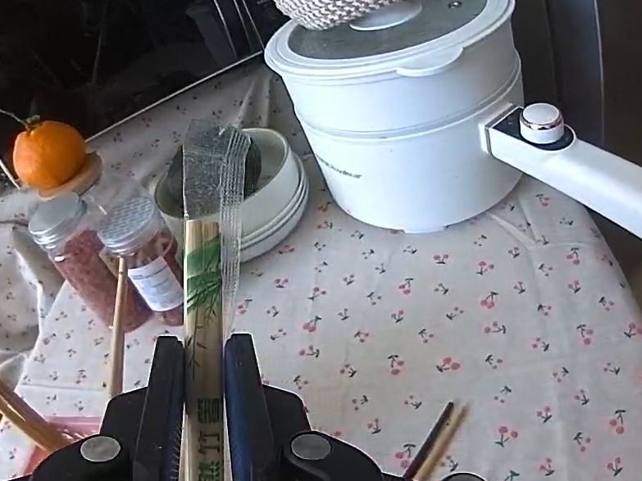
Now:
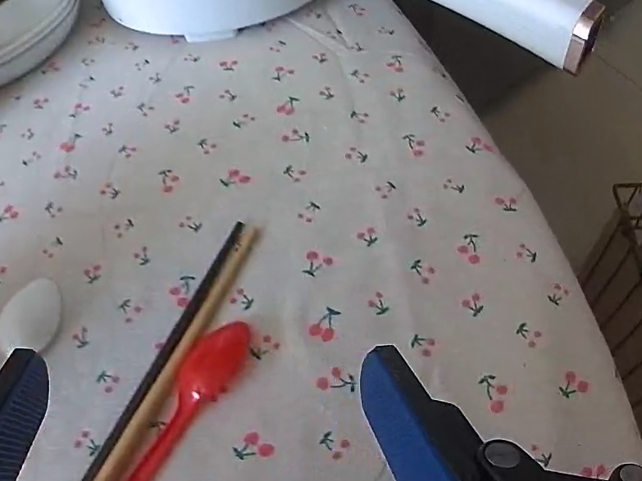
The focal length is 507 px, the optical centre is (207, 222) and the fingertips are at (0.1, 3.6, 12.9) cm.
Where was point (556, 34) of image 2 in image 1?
out of view
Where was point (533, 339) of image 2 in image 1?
out of view
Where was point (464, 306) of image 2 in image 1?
[608, 468]
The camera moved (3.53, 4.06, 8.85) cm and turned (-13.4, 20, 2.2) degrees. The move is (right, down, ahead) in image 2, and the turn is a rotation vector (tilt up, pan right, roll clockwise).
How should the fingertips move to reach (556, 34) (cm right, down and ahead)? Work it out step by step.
Same point in image 1: out of view, so can't triangulate
Depth ≈ 18.6 cm
Right of the camera ≈ 16.6 cm
Down from the camera ≈ -9.0 cm
Offset = (right, down, depth) − fingertips = (16.6, -9.0, 18.6) − (0.1, 3.6, 12.9) = (16.5, -12.6, 5.7) cm
Would closing now pinch that exact spot? no
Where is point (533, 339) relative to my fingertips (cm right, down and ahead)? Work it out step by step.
Same point in image 1: out of view, so can't triangulate
Depth ≈ 19.5 cm
Right of the camera ≈ 15.1 cm
Down from the camera ≈ 5.4 cm
Offset = (right, down, depth) − fingertips = (15.1, 5.4, 19.5) − (0.1, 3.6, 12.9) = (15.0, 1.8, 6.6) cm
Would closing now pinch that exact spot? no
